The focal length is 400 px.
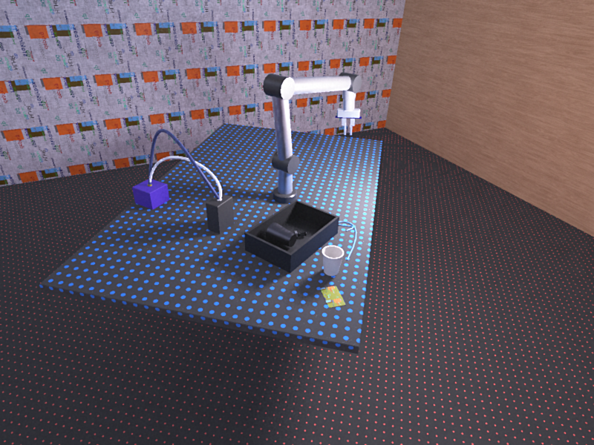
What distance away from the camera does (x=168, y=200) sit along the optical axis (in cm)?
168.3

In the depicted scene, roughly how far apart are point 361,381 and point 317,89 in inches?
51.58

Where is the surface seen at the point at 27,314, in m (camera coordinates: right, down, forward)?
(-1.428, 0.485, 2.121)

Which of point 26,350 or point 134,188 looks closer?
point 134,188

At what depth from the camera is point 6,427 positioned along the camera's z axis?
63.47 inches

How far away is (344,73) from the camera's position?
180.8 cm

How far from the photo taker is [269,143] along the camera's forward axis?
226.0cm

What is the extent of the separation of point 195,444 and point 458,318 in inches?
58.12

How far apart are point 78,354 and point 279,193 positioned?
1250 mm

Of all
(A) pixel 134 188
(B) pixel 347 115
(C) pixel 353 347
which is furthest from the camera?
(B) pixel 347 115

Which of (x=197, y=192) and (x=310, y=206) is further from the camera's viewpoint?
(x=197, y=192)

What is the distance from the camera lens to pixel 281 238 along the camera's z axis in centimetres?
140.5

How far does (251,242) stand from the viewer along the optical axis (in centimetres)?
137.8

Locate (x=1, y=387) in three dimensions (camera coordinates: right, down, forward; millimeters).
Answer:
(-1295, 725, 1759)

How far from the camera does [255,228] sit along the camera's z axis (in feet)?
4.607

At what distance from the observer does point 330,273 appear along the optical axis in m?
1.310

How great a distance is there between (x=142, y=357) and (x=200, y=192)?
855 mm
